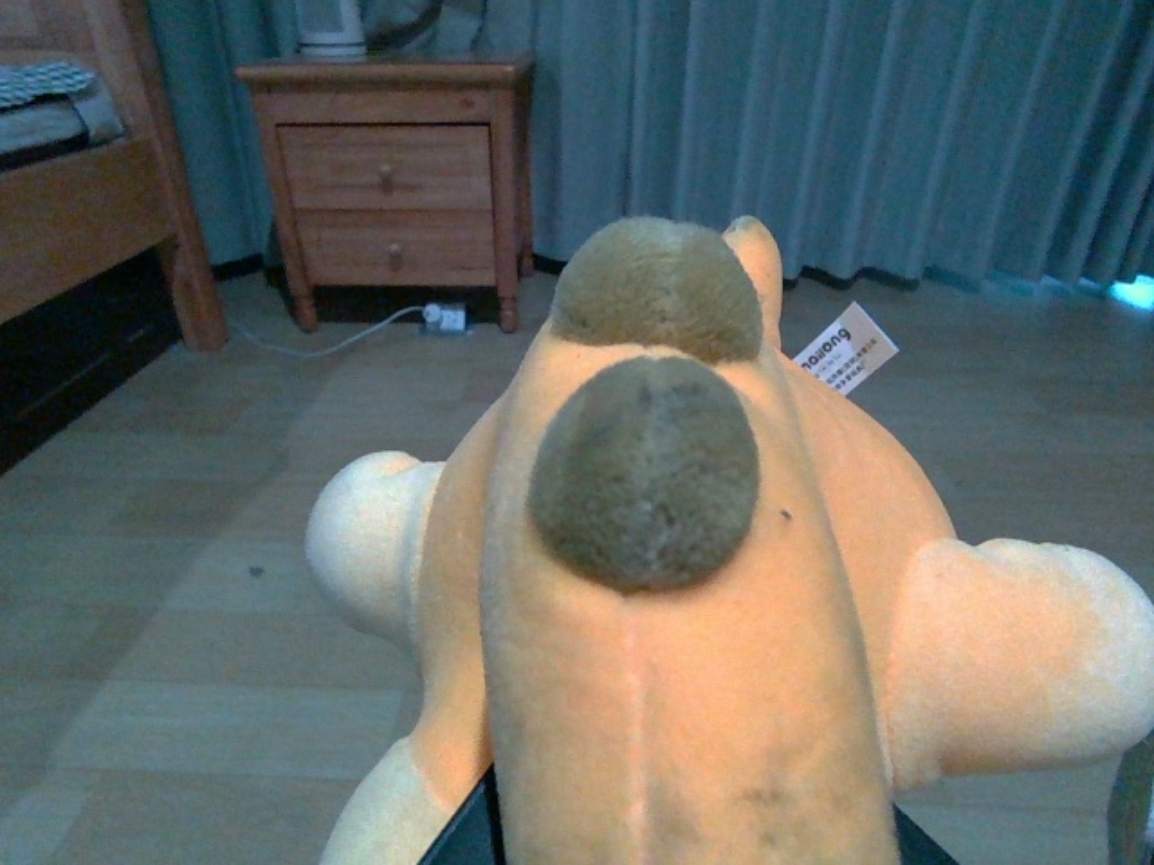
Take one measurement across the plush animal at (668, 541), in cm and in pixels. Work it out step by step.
Real size ≈ 14.9 cm
Edges: (307, 541), (1021, 541)
Size in pixels = 1021 - 307 = 714 px
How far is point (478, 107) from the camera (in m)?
1.249
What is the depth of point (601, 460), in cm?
6.7
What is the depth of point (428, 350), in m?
1.354
